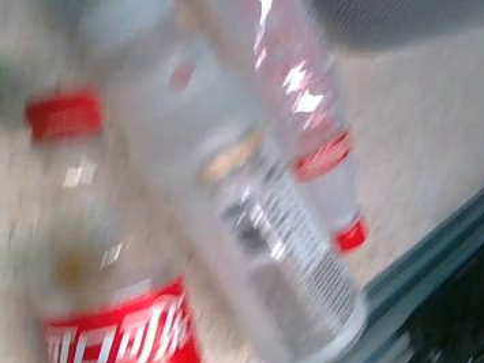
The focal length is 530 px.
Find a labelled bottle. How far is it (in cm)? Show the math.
Location: (111, 303)
Edges: (48, 351), (189, 315)
Size in pixels = √((189 - 48)² + (351 - 315)²) = 146 px
Physical size ≈ 5.7 cm
Distance from the camera = focal length × physical size / size in pixels = 530 × 5.7 / 146 = 20.7 cm
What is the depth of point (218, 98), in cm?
22.4
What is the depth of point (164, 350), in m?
0.203
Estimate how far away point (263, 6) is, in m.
0.259
